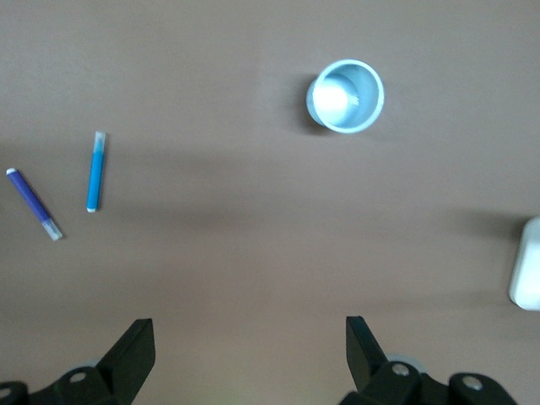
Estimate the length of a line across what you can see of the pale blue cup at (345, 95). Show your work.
Real size ≈ 9.3 cm
Edge pixels: (315, 80), (380, 112)
Size in pixels = √((380 - 315)² + (112 - 80)²) = 72 px
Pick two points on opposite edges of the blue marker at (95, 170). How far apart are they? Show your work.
Real size ≈ 13.0 cm
Edge pixels: (91, 212), (100, 132)
Size in pixels = √((100 - 91)² + (212 - 132)²) = 81 px
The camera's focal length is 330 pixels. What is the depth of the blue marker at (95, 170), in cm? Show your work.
Distance = focal length · real size / size in pixels = 330 · 13.0 / 81 = 53.0 cm
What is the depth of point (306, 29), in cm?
48.0
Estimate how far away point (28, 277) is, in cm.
57.2
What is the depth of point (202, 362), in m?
0.615
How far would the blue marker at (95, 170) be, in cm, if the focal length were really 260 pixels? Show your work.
Distance = focal length · real size / size in pixels = 260 · 13.0 / 81 = 41.7 cm
